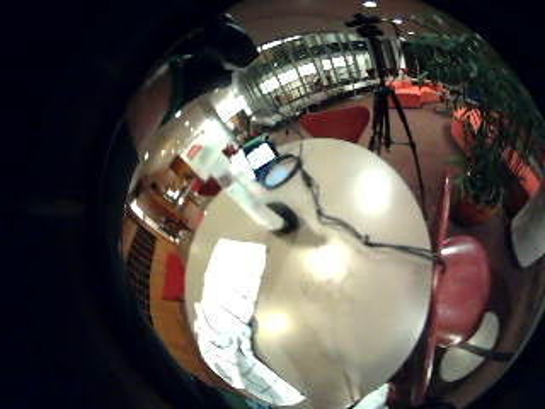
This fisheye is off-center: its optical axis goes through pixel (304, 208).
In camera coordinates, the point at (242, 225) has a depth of 36.4 cm.
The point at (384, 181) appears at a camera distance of 22.8 cm.
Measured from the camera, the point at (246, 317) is 19.6 cm away.
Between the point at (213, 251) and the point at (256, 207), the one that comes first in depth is the point at (256, 207).
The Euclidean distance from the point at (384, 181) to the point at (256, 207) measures 24.3 cm.
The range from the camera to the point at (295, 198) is 32.2 cm.
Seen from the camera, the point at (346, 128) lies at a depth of 70.9 cm.
